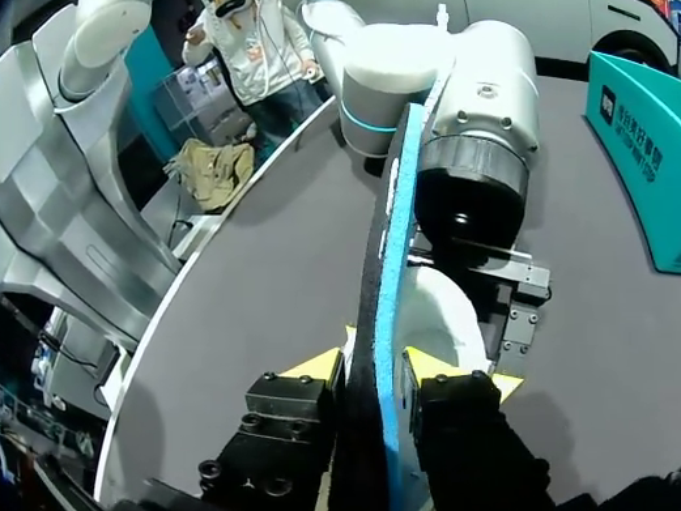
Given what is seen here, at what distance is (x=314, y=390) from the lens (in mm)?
82

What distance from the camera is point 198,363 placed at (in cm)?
28.2

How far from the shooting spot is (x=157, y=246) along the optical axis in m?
0.662

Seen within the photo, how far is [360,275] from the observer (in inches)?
10.97

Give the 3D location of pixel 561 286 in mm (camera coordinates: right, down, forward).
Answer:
(194, 30, 188)

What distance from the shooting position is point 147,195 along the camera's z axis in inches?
34.84

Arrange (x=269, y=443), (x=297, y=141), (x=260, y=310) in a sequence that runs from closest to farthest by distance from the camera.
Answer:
1. (x=269, y=443)
2. (x=260, y=310)
3. (x=297, y=141)

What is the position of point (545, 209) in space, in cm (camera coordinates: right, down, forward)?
(22.4, -5.0, 24.2)

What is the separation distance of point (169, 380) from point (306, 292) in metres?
0.224

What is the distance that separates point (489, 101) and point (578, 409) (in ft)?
0.806

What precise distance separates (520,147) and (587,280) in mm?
140

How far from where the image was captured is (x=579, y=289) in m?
0.177

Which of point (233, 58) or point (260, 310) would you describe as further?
point (233, 58)

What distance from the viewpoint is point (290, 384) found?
0.085 metres

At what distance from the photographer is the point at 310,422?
0.073 meters

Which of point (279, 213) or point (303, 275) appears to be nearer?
point (303, 275)

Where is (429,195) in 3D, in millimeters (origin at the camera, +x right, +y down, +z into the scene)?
(45, -31, 135)

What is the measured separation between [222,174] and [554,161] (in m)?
1.910

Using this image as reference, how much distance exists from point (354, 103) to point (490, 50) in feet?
0.508

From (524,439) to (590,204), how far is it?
0.266 metres

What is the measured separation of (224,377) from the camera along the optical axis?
0.848 feet

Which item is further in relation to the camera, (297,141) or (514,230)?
(297,141)

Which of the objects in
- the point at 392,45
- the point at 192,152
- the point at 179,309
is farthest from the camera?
the point at 192,152
